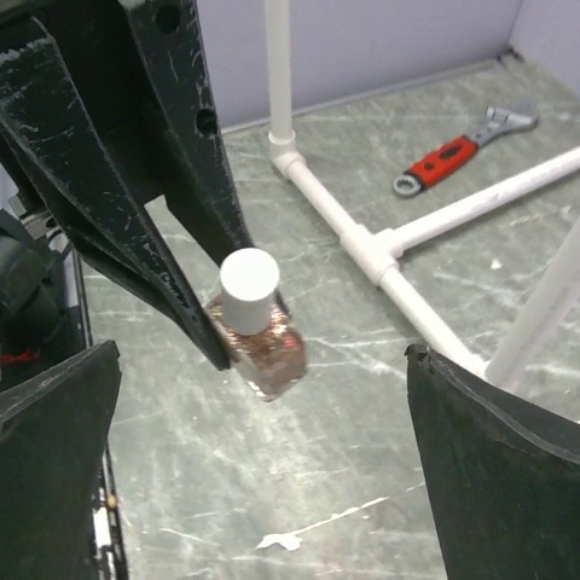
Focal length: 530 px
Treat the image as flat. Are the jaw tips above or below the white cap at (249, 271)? Below.
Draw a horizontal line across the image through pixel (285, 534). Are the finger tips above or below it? Above.
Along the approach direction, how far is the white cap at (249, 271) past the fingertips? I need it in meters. Roughly 0.029 meters.
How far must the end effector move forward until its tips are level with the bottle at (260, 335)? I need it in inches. Roughly 0.9 inches.
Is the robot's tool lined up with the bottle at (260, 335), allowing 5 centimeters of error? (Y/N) Y.
